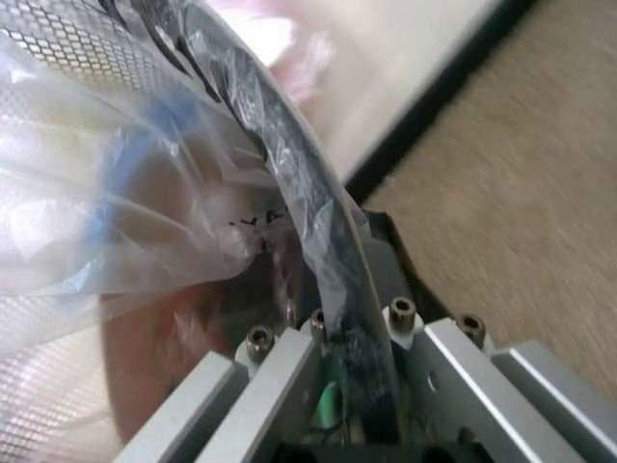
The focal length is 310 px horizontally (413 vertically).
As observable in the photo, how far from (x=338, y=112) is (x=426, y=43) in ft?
0.402

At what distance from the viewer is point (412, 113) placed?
1.416ft

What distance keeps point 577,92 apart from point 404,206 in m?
0.208

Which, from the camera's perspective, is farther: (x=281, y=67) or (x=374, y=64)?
(x=374, y=64)

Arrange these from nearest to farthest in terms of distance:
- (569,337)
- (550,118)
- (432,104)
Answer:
(569,337) → (550,118) → (432,104)

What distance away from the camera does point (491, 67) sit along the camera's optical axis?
40.9 cm

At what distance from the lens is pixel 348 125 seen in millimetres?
428

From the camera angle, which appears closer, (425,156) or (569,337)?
(569,337)

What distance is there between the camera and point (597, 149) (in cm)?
30.8

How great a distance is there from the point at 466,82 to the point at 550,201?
0.163 m

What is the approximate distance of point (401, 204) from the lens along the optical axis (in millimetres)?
455

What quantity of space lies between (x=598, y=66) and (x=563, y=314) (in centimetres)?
20.5

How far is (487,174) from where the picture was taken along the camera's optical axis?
1.242 ft

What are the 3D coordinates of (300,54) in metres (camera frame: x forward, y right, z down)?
(0.303, -0.006, -0.129)

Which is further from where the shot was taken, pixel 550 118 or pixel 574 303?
pixel 550 118

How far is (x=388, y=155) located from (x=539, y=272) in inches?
8.64

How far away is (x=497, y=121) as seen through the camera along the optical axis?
0.388 m

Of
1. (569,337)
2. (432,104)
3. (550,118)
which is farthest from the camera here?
(432,104)

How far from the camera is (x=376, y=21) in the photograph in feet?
1.189

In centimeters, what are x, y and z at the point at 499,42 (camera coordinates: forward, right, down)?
(39.5, 24.5, -18.0)

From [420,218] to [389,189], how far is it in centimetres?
6.7

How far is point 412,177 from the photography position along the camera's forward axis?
45.4 centimetres

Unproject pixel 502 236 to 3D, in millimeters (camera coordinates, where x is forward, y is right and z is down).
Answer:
(344, 216, 3)
